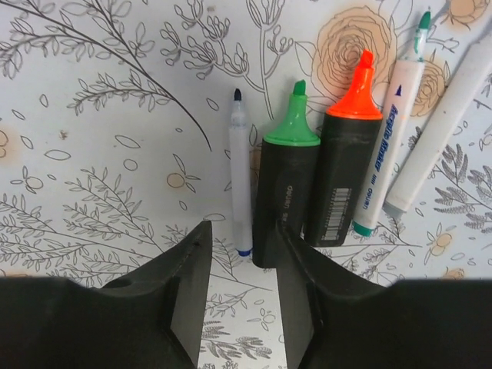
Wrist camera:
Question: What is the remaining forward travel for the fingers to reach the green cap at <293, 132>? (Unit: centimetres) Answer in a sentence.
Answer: Measured along the approach axis, the fingertips are short of the green cap at <293, 132> by 2.4 cm.

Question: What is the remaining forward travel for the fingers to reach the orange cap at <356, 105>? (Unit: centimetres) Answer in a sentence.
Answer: Measured along the approach axis, the fingertips are short of the orange cap at <356, 105> by 3.2 cm.

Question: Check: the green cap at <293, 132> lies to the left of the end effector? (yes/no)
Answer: no

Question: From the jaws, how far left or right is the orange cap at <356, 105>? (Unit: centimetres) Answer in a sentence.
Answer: Measured left/right from the fingertips, the orange cap at <356, 105> sits 5.0 cm to the right.

